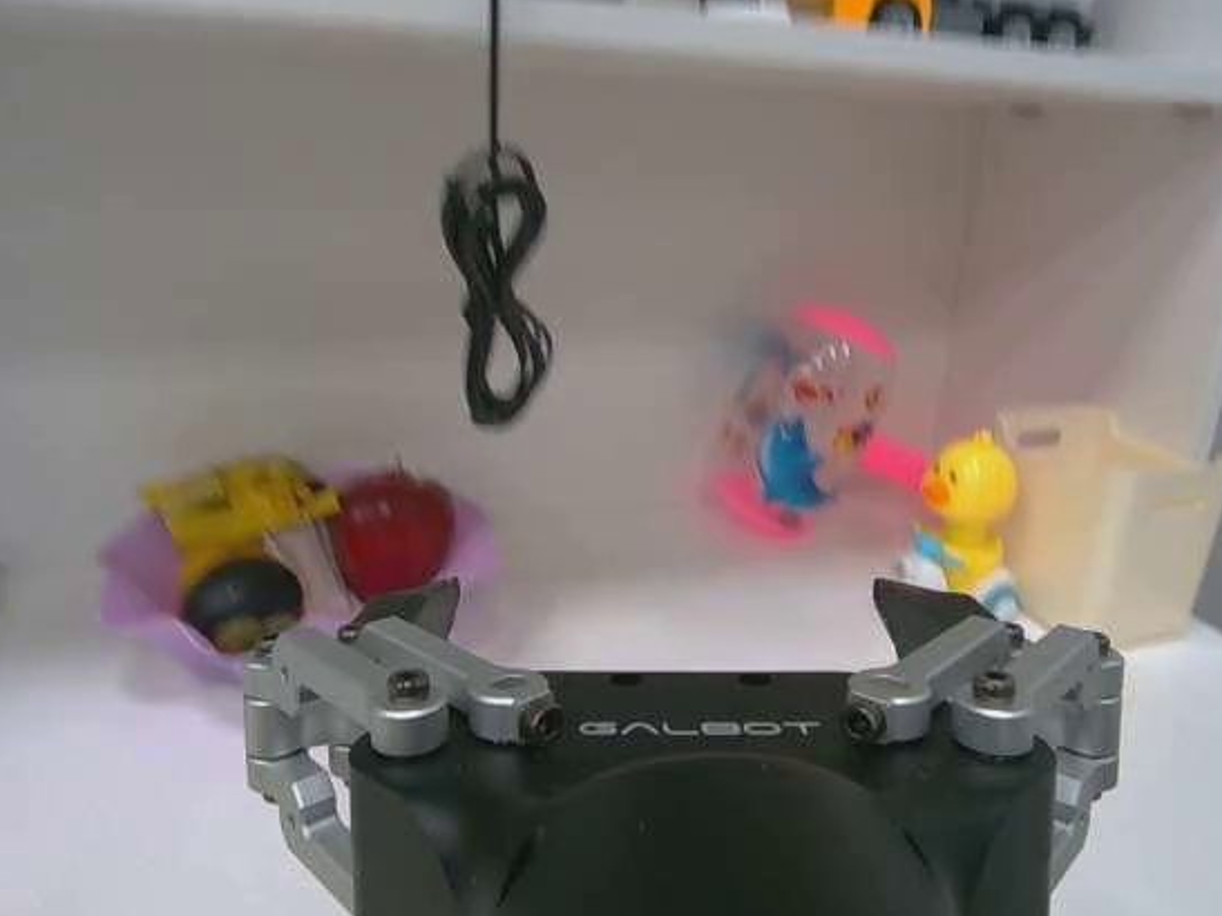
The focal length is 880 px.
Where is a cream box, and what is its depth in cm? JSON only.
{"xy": [1104, 510], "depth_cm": 50.5}
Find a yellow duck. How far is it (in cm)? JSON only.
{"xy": [966, 506], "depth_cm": 53.8}
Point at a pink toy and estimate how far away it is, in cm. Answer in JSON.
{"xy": [807, 421], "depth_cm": 62.3}
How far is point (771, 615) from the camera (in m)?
0.567
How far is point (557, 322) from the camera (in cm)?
63.9
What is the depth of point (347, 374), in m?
0.599
